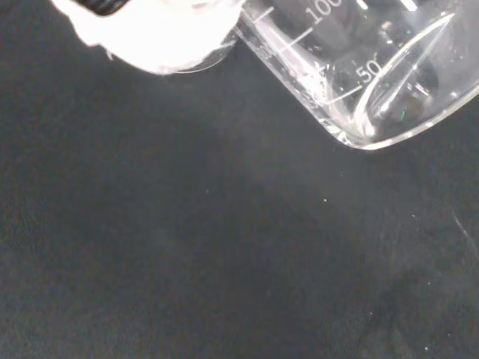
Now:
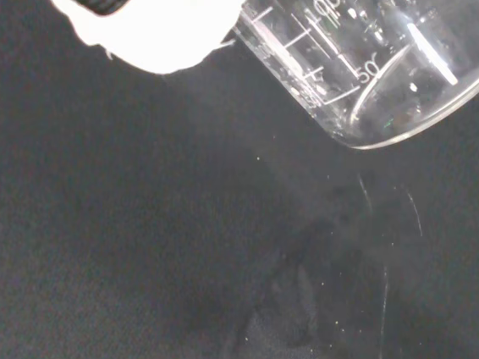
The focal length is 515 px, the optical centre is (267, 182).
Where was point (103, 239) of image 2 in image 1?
[155, 300]
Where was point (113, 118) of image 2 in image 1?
[162, 170]
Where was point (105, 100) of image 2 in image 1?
[153, 152]
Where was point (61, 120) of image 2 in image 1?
[109, 176]
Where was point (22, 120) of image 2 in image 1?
[70, 179]
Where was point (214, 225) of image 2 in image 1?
[280, 279]
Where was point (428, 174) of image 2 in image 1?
out of view
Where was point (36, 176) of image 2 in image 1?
[84, 235]
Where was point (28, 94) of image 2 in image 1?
[76, 153]
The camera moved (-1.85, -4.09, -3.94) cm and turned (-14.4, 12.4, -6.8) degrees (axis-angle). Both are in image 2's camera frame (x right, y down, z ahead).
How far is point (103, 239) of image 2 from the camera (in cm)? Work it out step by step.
Same point in image 1: (155, 300)
Lens distortion: small
Corrected for the turn = (155, 300) rotated by (14.4, -12.4, 6.8) degrees = (28, 151)
Parallax in y = 151 − 239 = -88 px
Pixels from centre = 151 − 182 = -31 px
Depth = (focal length × move down − pixels from centre × move ahead) ÷ parallax = (515 × (-4.09) − (-31) × (-3.94)) ÷ (-88) = (-2106.35 − 122.14) ÷ (-88) = -2228.49 ÷ (-88) = 25.3 cm
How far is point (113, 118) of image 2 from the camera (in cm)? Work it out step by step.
Same point in image 1: (162, 170)
Lens distortion: small
Corrected for the turn = (162, 170) rotated by (14.4, -12.4, 6.8) degrees = (41, 9)
Parallax in y = 9 − 118 = -109 px
Pixels from centre = 9 − 182 = -173 px
Depth = (focal length × move down − pixels from centre × move ahead) ÷ parallax = (515 × (-4.09) − (-173) × (-3.94)) ÷ (-109) = (-2106.35 − 681.62) ÷ (-109) = -2787.97 ÷ (-109) = 25.6 cm
